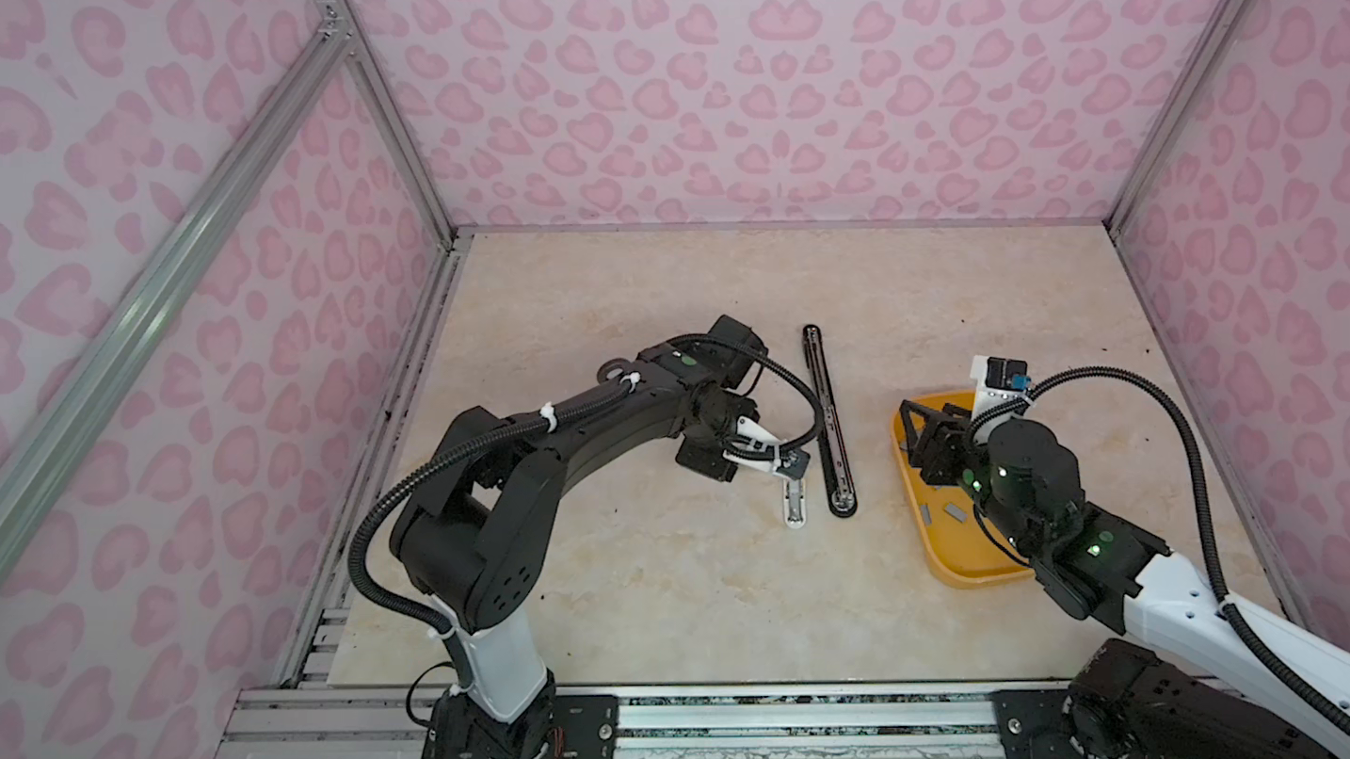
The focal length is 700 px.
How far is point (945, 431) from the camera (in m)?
0.701
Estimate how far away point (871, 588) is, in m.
0.847
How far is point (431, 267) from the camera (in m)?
1.246
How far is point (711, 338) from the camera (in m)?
0.750
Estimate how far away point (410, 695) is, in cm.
73.5
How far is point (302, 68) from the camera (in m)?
0.866
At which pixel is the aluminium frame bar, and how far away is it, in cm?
(325, 40), 91.1 cm
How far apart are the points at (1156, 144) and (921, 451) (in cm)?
72.9
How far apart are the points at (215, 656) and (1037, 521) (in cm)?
85.1
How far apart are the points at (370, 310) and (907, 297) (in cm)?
82.8
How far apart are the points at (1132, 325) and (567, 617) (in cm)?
92.3
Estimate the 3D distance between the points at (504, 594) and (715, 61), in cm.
78.1
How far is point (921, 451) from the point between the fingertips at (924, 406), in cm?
9.2
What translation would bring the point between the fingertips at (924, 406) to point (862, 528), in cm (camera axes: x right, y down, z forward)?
-5.6, 17.1, 8.9
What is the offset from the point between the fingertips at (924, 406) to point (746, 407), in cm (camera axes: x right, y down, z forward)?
-20.5, 0.5, 2.4
